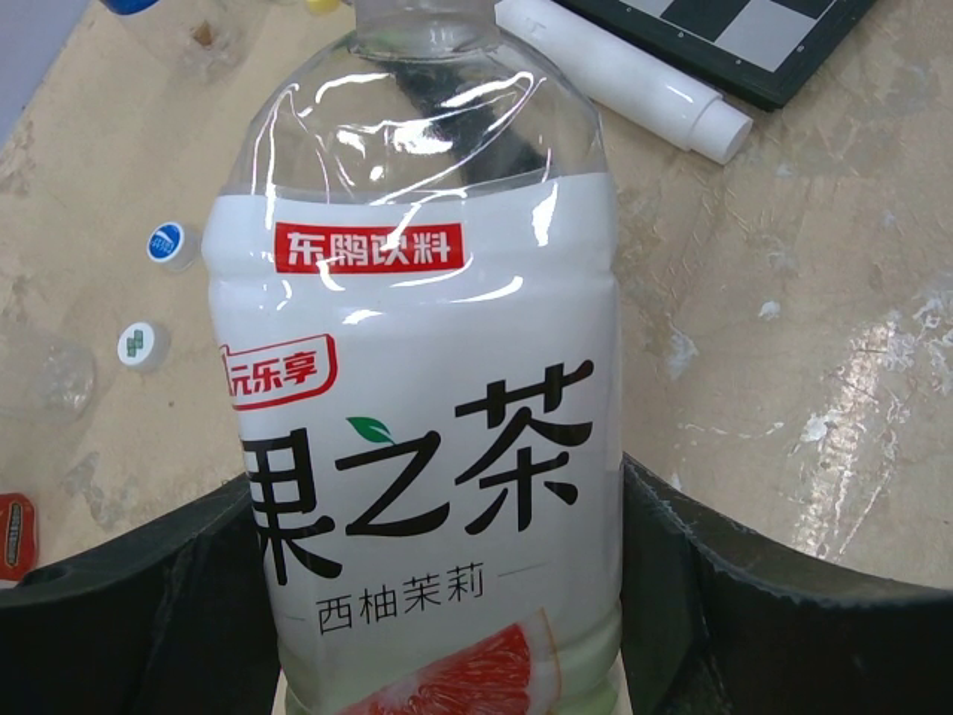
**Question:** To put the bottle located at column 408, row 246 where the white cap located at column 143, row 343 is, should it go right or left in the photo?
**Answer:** left

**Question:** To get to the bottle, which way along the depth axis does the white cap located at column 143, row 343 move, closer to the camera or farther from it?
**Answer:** closer

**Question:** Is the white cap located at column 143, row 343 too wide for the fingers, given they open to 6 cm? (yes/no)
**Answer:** no

